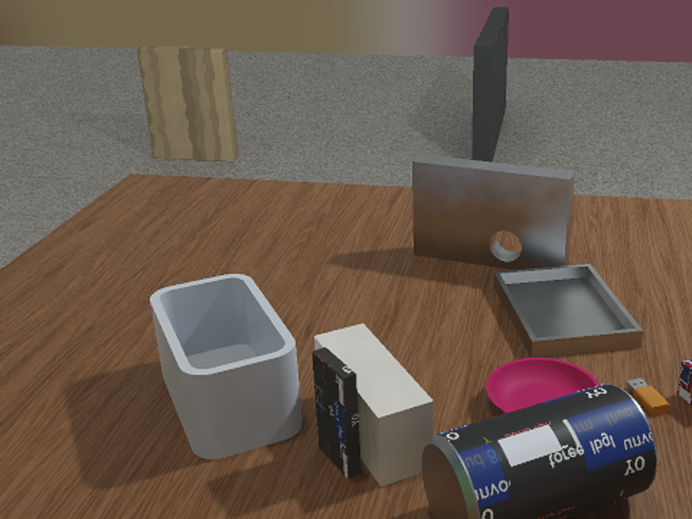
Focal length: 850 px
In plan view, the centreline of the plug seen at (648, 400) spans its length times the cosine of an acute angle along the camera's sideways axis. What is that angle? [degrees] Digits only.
78
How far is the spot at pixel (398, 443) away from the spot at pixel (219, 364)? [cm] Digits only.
18.6
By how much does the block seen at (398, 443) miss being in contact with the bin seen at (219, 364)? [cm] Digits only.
1.9
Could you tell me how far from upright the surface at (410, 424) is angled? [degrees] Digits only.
0
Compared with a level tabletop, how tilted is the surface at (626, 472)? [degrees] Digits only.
80
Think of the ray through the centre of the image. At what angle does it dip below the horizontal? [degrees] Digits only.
25
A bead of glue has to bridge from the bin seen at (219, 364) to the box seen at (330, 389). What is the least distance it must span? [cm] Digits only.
2.3
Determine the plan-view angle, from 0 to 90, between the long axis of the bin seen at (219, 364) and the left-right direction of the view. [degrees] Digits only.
68
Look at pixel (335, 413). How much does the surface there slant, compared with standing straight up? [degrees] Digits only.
0
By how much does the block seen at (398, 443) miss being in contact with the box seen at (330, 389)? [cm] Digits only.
0.6
